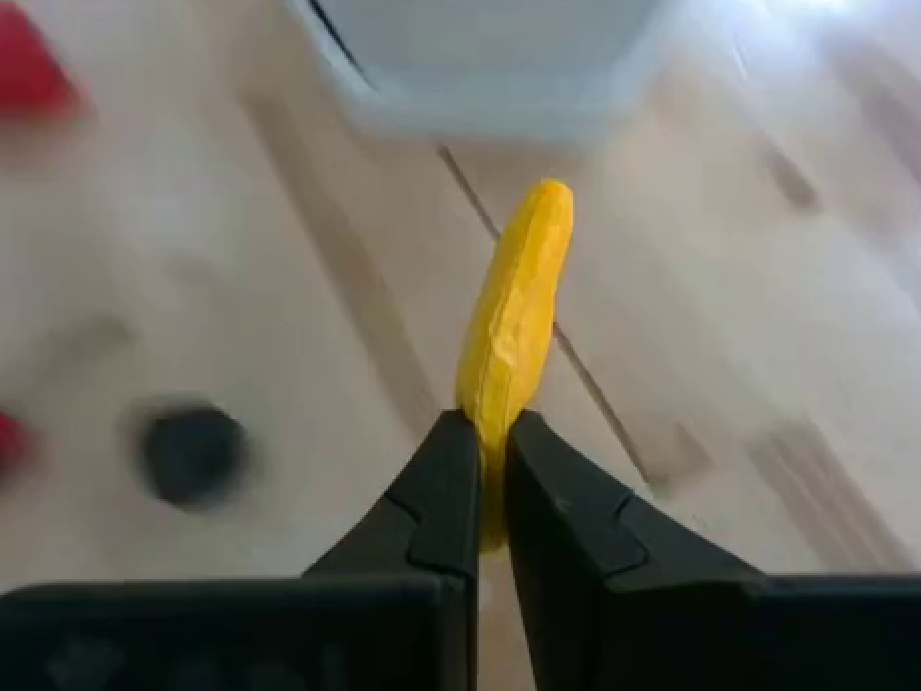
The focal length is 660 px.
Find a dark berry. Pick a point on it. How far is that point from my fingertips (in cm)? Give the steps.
Where the fingertips would meet: at (505, 443), depth ≈ 10.9 cm
Dark berry: at (191, 451), depth ≈ 14.2 cm
Ahead = object depth − fingertip depth = 14.2 − 10.9 = 3.3 cm
Right of the fingertips ≈ -6.5 cm
Down from the fingertips ≈ 0.8 cm
Distance = √(ahead² + right² + down²) = √(3.3² + (-6.5)² + 0.8²) = 7.3 cm
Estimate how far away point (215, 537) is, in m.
0.151
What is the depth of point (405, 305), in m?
0.172
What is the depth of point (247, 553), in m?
0.149
